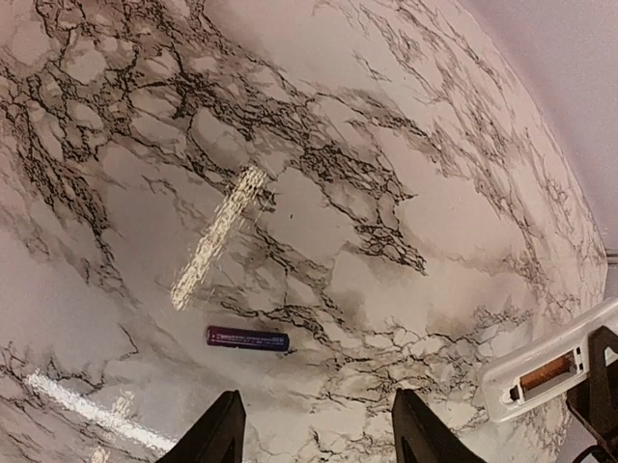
The dark battery at (x=247, y=339) lies at roughly 0.164 metres from the camera.
Relative to the camera, the held remote at (x=546, y=371) sits at a depth of 0.180 metres.
Relative to the camera, the point at (x=67, y=429) sits at a depth of 0.115 metres.
Along the camera's viewing axis, the point at (x=251, y=295) is 0.169 metres out.
Of the two, the point at (x=182, y=163) and the point at (x=549, y=442), the farther is the point at (x=549, y=442).
